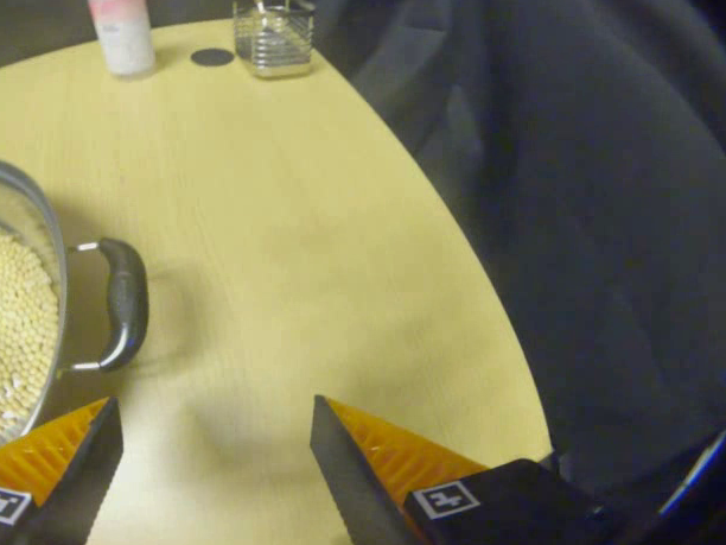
1. Please report the distance between the lens and the table at (310,268). In mm, please.
271
2. Looking at this photo, is pixel (524,298) farther from the camera than pixel (420,197)? Reply YES or NO.
YES
3. What's farther from the viewpoint: pixel (292,137) or pixel (284,342)?
pixel (292,137)
4. Is pixel (293,217) farther from the camera than pixel (58,467)? Reply YES or NO.
YES
5. Pixel (284,342) to the table at (310,268), how far, in mm?
64
6. Let me check the distance from pixel (420,197) to pixel (293,217). In mm, please.
120
7. what is distance of pixel (411,75) to the camera
In mm, please.
649
